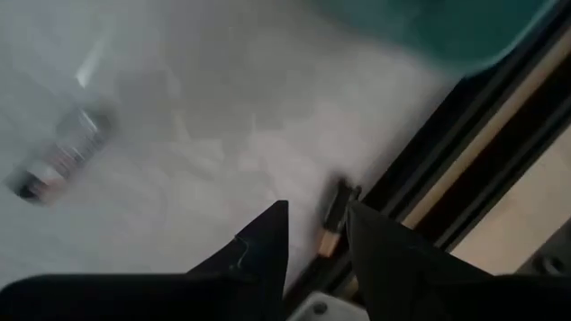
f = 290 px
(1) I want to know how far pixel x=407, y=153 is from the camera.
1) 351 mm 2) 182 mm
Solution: 2)
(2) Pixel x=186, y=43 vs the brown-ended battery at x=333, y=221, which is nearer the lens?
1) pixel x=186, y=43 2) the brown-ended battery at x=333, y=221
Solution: 1)
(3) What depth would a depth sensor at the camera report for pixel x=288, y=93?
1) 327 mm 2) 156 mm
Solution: 2)
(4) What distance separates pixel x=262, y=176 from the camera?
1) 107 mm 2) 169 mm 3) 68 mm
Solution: 2)
